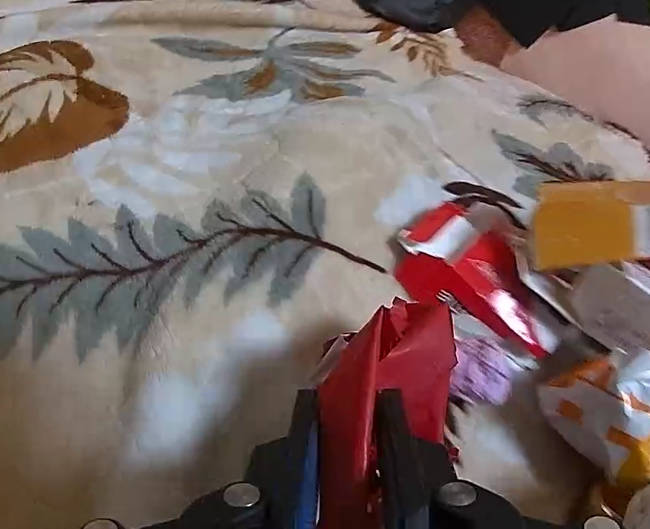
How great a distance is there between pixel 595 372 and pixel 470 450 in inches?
2.23

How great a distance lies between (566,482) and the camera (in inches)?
6.40

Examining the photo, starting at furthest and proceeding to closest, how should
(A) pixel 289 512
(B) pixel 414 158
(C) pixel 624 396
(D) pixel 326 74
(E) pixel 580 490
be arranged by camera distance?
(D) pixel 326 74
(B) pixel 414 158
(E) pixel 580 490
(C) pixel 624 396
(A) pixel 289 512

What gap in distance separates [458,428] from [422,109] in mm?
223

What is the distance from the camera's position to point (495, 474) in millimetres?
158

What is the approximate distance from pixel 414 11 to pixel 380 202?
0.326m

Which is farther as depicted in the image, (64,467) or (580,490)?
(580,490)

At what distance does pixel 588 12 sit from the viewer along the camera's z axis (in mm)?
487

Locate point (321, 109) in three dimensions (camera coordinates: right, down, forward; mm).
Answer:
(-2, -80, 234)

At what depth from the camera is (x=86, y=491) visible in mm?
111

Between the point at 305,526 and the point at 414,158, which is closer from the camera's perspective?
the point at 305,526

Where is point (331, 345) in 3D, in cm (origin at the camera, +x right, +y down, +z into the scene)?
(0.2, 2.9, 16.7)

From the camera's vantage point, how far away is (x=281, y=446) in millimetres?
97

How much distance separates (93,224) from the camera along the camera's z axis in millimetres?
175

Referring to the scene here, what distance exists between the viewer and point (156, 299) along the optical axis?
158 mm

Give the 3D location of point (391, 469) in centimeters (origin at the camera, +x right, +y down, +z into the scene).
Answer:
(1.3, 4.1, 8.7)

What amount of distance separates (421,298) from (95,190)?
0.151m

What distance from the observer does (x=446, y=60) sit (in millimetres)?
430

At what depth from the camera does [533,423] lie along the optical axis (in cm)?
17.9

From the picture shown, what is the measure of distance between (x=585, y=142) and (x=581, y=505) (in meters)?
0.397

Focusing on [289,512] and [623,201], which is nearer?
[289,512]

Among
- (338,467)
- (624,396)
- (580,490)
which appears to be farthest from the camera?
(580,490)

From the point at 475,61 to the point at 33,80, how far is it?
44.9cm
